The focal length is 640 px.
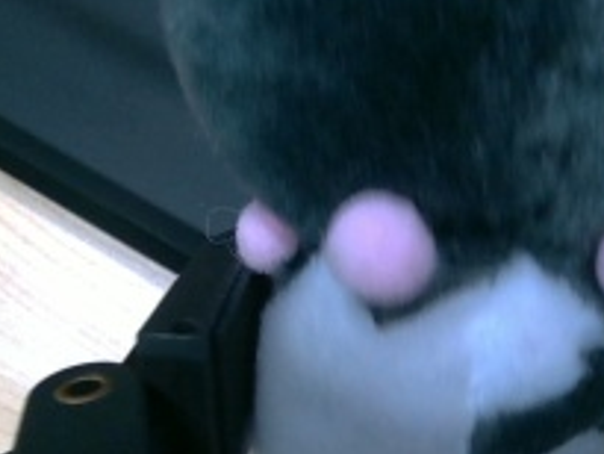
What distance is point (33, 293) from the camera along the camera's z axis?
0.781ft

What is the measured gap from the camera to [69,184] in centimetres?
23.8

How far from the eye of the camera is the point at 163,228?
227mm

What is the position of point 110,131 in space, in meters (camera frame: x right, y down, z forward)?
(-0.066, -0.033, 0.235)

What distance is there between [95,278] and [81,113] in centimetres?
5.9

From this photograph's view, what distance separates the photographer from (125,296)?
228mm

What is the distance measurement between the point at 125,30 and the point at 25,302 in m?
0.10

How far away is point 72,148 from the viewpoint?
0.783 feet

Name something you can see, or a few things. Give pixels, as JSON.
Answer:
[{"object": "plush toy", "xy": [461, 193]}]

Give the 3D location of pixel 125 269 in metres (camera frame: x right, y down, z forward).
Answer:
(-0.060, 0.015, 0.229)

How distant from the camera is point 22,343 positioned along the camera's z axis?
23.7cm

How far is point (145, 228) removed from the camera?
22.8cm

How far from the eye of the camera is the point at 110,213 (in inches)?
9.16

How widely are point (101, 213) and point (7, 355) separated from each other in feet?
0.20
